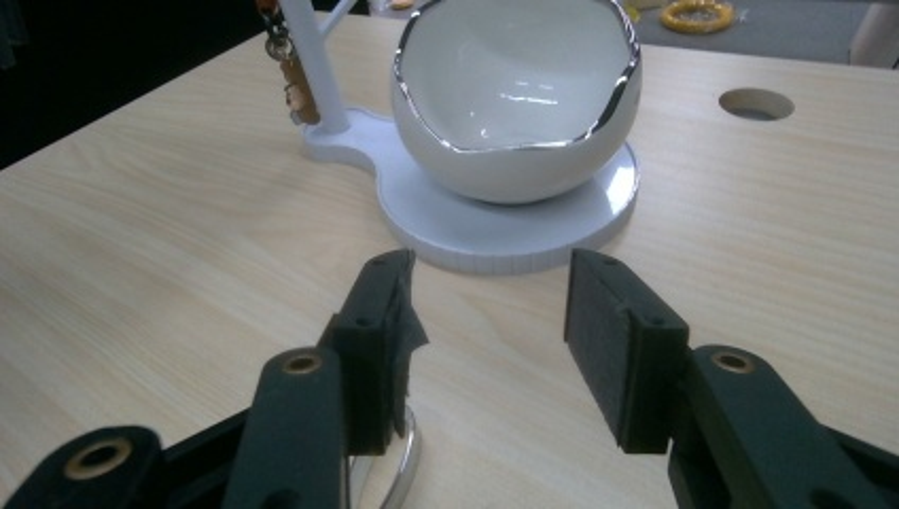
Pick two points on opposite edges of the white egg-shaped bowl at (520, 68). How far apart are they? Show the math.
Real span ≈ 12.1 cm
Edge pixels: (393, 101), (637, 101)
Span in the image = 637 - 393 = 244 px
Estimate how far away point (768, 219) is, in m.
0.262
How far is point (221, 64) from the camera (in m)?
0.511
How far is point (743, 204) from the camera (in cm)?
27.3
